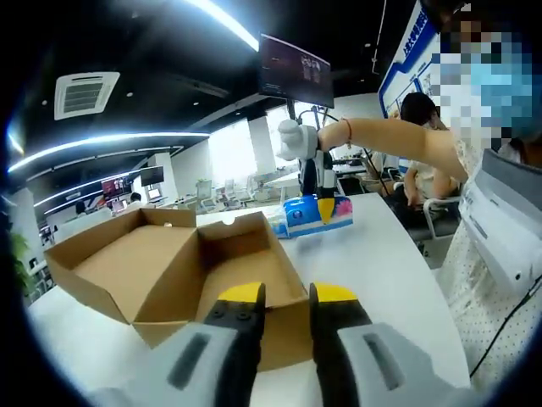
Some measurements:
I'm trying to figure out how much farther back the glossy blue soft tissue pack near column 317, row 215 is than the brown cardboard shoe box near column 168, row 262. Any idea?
130 mm
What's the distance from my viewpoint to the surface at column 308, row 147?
305 mm
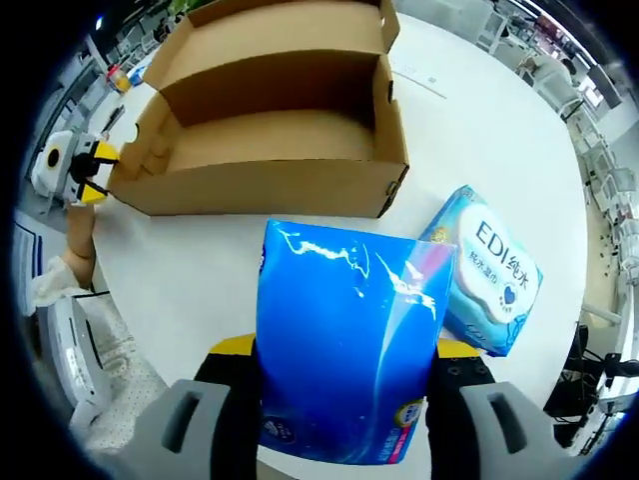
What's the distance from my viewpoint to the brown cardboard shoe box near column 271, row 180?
134 mm
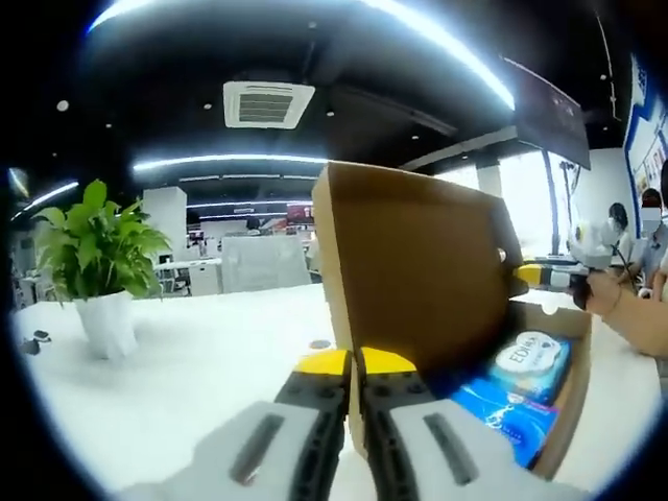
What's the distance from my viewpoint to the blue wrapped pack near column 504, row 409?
107 mm
